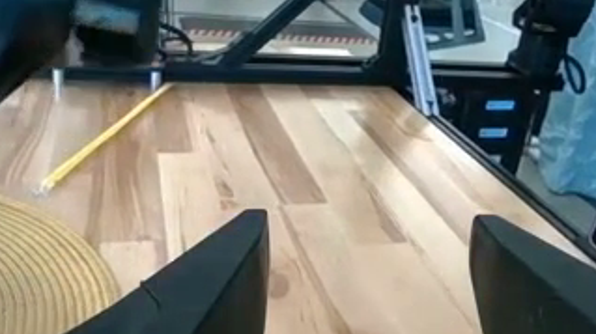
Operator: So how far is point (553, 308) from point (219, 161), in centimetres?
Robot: 47.4
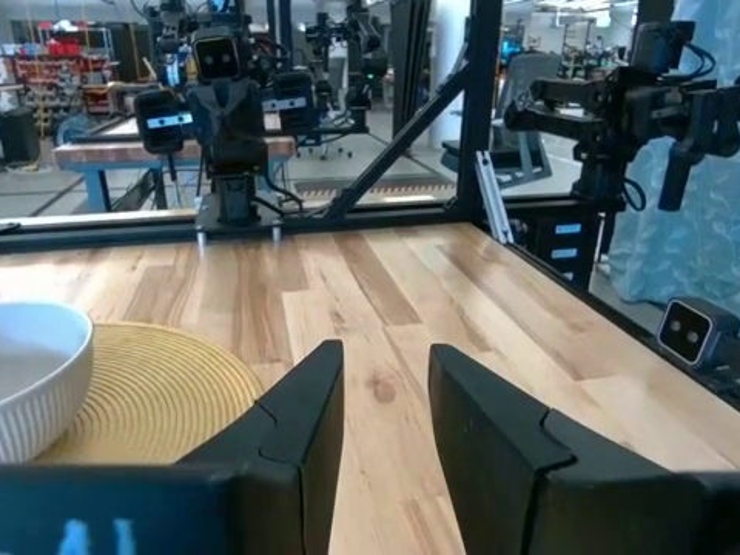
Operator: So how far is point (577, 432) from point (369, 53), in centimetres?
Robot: 308.3
